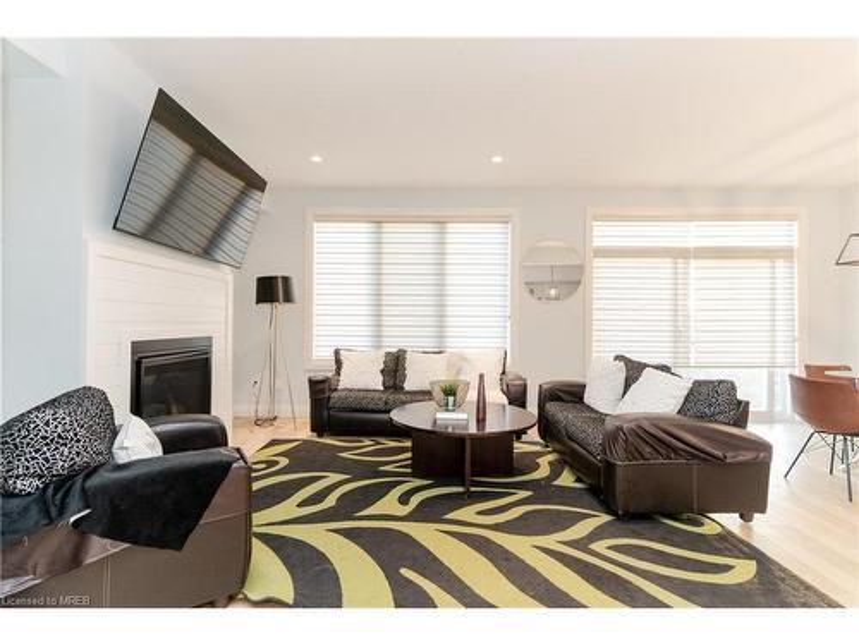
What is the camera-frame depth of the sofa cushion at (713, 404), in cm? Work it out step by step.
Edges: (679, 408), (740, 408)
True size across the line of sight ≈ 36.2 cm
Size in pixels = 740 − 679 = 61 px
Focal length ≈ 450 px
Distance = focal length × true size ÷ size in pixels = 450 × 36.2 ÷ 61 = 267.0 cm
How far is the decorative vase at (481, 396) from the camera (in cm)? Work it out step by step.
Edges: (481, 372), (480, 424)
True size across the line of sight ≈ 35.8 cm
Size in pixels = √((481 − 480)² + (424 − 372)²) = 52 px
Distance = focal length × true size ÷ size in pixels = 450 × 35.8 ÷ 52 = 309.8 cm
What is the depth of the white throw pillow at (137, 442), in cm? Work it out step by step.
Edges: (112, 448), (163, 448)
True size across the line of sight ≈ 20.7 cm
Size in pixels = 163 − 112 = 51 px
Distance = focal length × true size ÷ size in pixels = 450 × 20.7 ÷ 51 = 182.6 cm
